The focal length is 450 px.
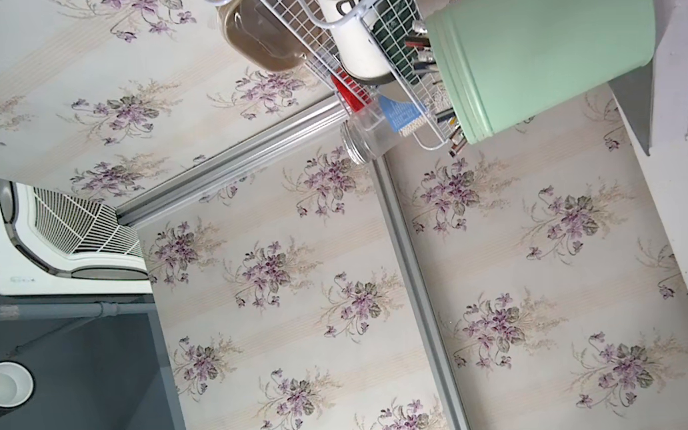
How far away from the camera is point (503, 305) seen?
0.706 metres

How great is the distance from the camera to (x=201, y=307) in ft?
3.256

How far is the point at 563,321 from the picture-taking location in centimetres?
65.6

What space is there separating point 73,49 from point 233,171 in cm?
34.0

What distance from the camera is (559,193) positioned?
2.259 feet

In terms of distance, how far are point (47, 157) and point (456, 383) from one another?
2.478 ft

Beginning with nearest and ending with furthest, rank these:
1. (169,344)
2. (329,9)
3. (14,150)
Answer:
(329,9) → (14,150) → (169,344)

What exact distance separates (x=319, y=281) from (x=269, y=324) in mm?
135

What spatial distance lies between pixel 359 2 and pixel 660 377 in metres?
0.623

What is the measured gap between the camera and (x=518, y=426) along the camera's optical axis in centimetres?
66.6

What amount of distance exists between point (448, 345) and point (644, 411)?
0.322 metres

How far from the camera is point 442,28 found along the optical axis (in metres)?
0.366

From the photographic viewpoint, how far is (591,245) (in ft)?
2.142

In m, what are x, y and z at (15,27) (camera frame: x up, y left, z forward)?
(0.189, 0.358, 0.619)

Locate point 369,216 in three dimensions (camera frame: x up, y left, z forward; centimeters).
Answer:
(-0.5, -5.4, 83.9)

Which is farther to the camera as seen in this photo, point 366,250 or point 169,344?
point 169,344

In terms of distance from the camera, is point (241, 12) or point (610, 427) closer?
point (241, 12)

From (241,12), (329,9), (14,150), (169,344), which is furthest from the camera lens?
(169,344)

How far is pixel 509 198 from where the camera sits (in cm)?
72.7

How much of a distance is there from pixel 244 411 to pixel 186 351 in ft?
0.595

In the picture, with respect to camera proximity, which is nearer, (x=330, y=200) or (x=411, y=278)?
(x=411, y=278)

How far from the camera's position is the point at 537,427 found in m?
0.652

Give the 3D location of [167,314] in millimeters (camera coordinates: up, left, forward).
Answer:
(-206, 367, 1032)
